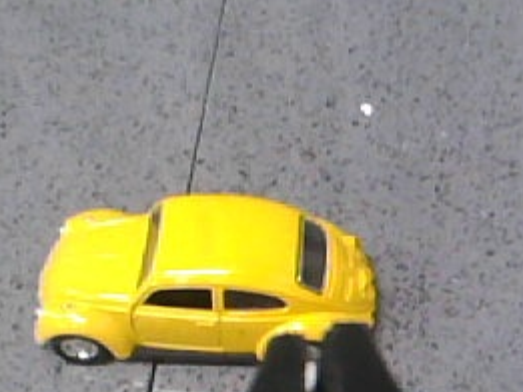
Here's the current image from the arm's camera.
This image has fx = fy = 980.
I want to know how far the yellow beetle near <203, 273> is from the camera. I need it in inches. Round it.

approx. 11 in

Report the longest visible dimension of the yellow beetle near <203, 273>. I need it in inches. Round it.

approx. 4 in

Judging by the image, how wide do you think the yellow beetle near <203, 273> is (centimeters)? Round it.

approx. 5 cm

